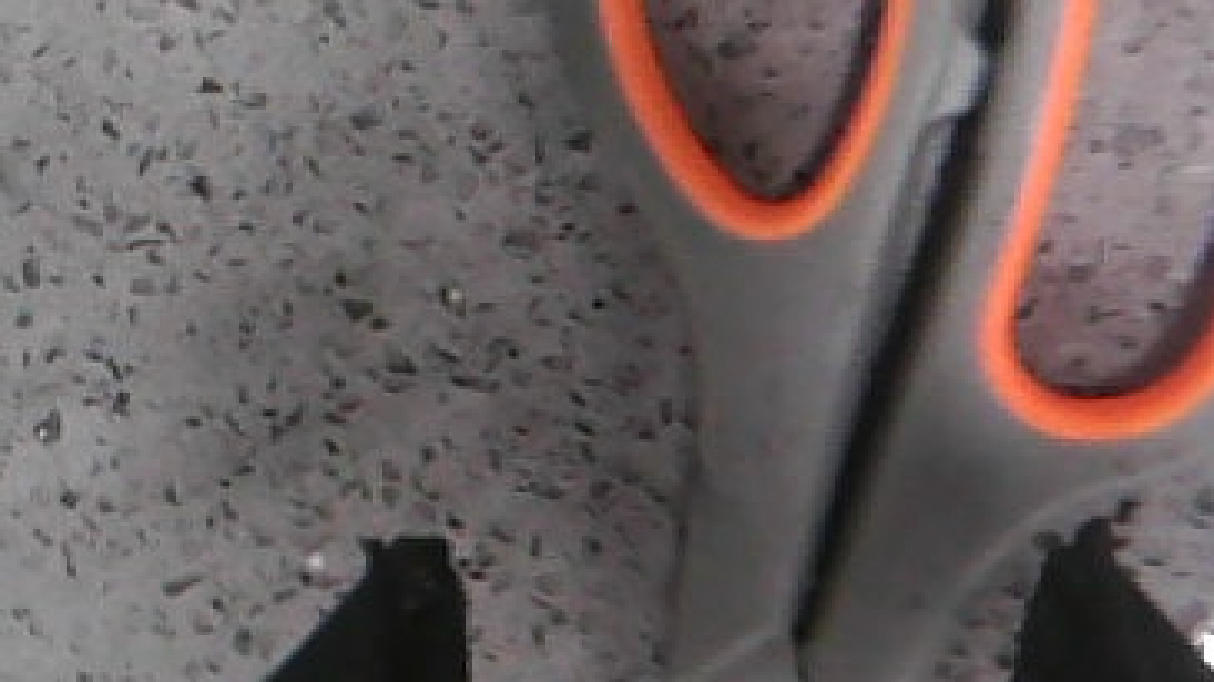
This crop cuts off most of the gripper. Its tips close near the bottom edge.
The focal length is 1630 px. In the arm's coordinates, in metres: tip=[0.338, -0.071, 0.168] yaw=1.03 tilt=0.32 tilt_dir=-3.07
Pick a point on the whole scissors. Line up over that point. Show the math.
Whole scissors: at (816, 597)
Spot straight below the gripper: (817, 492)
Gap right in the image ≈ 0.000 m
Gap up in the image ≈ -0.010 m
Image right, in the arm's axes = (cos(yaw), sin(yaw)) = (cos(1.03), sin(1.03)) = (0.515, 0.857)
Image up, in the arm's axes = (-sin(yaw), cos(yaw)) = (-0.857, 0.515)
Move = gap right × image right + gap up × image up = 0.000 × (0.515, 0.857) + (-0.010) × (-0.857, 0.515) = (0.009, -0.005) m
Goal = tip + move = (0.338, -0.071) + (0.009, -0.005) = (0.347, -0.076) m
Distance to move = √(0.009² + (-0.005)²) = 0.010 m
Lined up before moving (within 0.02 m)? 0.010 < 0.02, so yes
